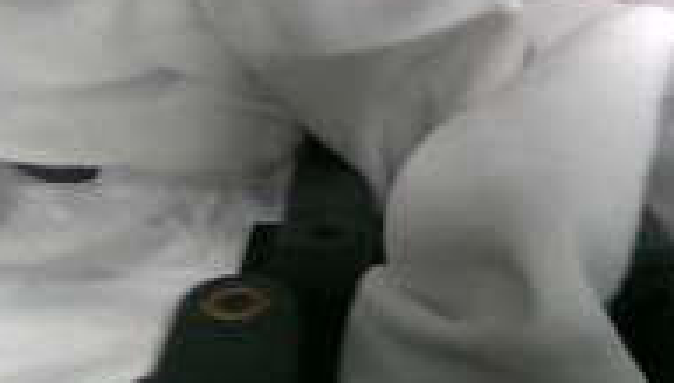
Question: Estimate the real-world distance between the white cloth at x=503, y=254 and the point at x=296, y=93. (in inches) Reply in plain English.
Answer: distance from the white cloth at x=503, y=254 to the point at x=296, y=93 is roughly 1.6 inches

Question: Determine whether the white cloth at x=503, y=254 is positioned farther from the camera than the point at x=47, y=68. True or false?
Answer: False

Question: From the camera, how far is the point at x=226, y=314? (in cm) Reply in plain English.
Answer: The z-distance from the camera to the point at x=226, y=314 is 7.3 centimetres.

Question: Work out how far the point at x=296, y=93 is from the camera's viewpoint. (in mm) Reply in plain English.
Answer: From the viewpoint of this photo, the point at x=296, y=93 is 101 millimetres away.

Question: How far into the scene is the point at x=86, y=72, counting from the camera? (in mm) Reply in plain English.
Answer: From the viewpoint of this photo, the point at x=86, y=72 is 118 millimetres away.

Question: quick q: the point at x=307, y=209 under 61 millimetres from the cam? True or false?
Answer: False

